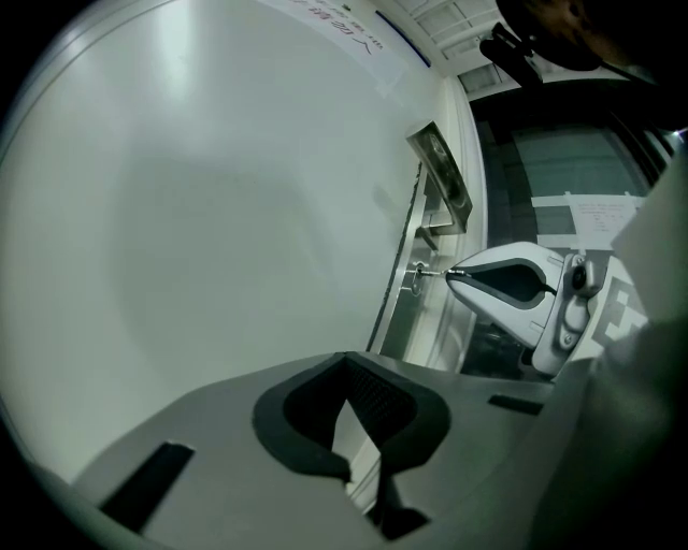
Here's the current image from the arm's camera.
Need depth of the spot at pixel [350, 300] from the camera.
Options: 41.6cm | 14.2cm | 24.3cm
14.2cm
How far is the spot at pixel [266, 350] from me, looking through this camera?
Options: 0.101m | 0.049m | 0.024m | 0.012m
0.101m
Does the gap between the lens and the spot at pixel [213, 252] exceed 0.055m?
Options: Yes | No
Yes
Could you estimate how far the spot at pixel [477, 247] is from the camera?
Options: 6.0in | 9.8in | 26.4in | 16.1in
9.8in
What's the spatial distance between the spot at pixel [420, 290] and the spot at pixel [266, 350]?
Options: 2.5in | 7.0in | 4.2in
7.0in
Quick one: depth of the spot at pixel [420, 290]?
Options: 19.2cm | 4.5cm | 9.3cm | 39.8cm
19.2cm
